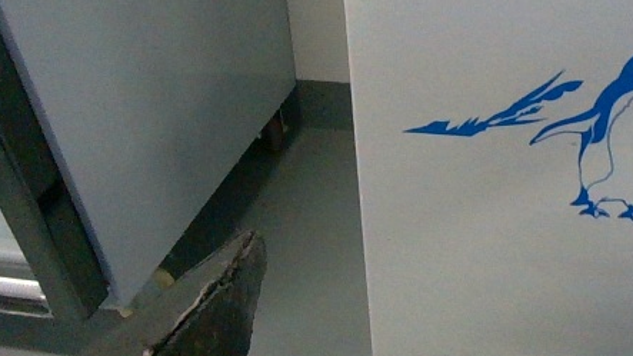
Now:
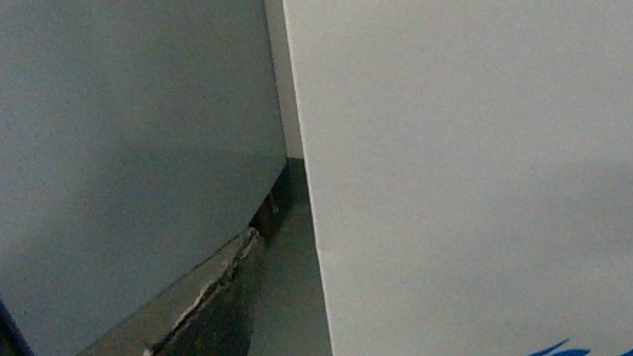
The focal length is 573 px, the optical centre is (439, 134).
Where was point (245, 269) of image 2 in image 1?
on the gripper
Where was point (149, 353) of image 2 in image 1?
on the gripper
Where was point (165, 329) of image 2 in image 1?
on the gripper
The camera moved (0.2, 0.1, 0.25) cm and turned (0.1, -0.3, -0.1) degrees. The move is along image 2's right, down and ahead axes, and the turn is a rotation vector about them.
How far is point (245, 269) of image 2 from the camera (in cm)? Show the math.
Same point in image 1: it moves with the camera, so can't triangulate
Estimated depth ≈ 9.1 cm
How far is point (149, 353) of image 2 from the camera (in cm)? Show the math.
Same point in image 1: it moves with the camera, so can't triangulate
Estimated depth ≈ 6.8 cm
